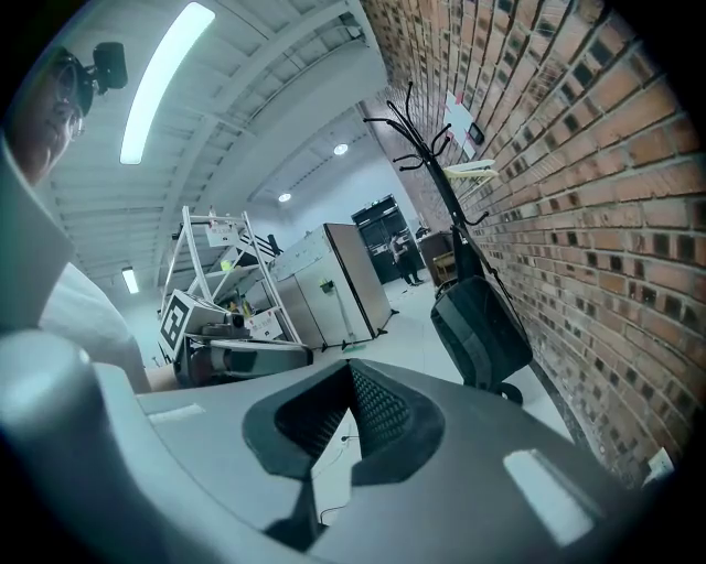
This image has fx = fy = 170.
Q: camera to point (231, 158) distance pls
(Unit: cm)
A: 140.2 cm from the camera.
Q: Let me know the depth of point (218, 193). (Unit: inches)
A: It's about 66.2 in away.
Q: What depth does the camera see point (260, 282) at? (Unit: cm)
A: Depth: 313.1 cm.
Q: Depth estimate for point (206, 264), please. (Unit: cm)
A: Its depth is about 167.0 cm.
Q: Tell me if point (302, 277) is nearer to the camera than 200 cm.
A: No.
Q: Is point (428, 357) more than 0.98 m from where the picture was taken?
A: Yes.
